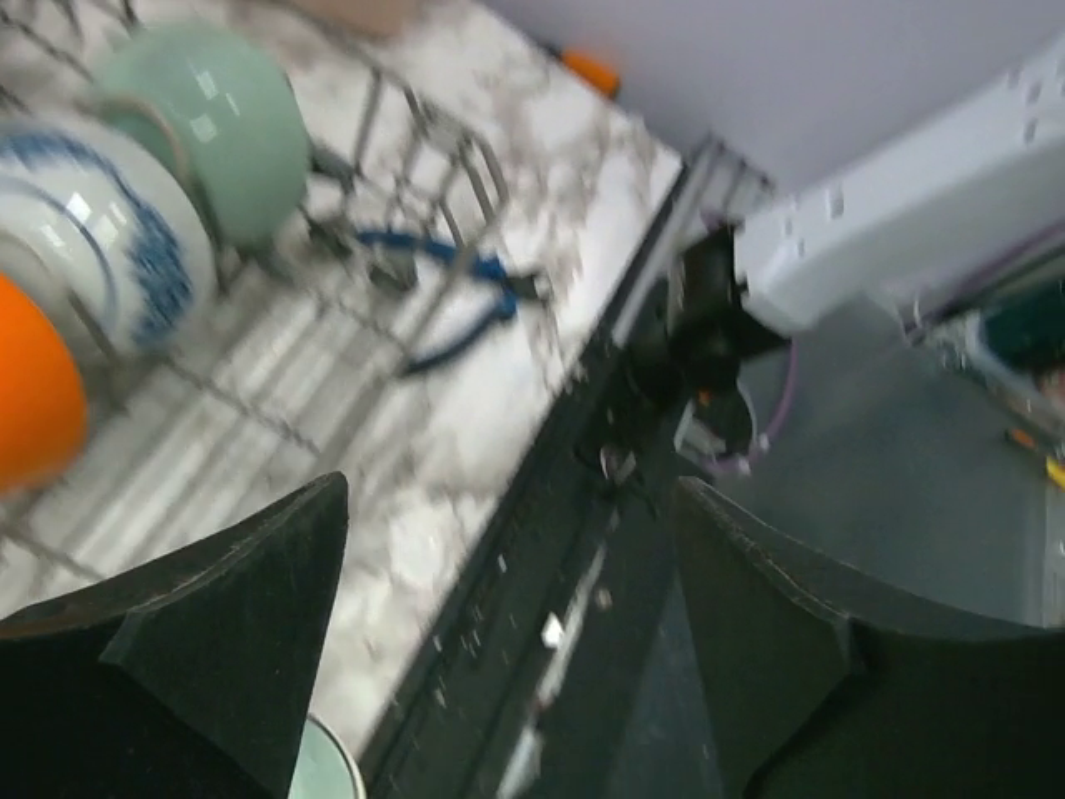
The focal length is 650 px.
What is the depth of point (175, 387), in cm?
38.4
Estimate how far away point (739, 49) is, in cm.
60.3
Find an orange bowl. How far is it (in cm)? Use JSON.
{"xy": [42, 392], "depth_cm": 25.8}
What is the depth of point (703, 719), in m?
0.440
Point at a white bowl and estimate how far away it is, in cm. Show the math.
Pixel: (97, 223)
Edges: (108, 129), (108, 337)
Span in pixels = 337 − 129 = 208 px
True span ≈ 9.4 cm
Distance from the camera = focal length × true span ÷ span in pixels = 650 × 9.4 ÷ 208 = 29.4 cm
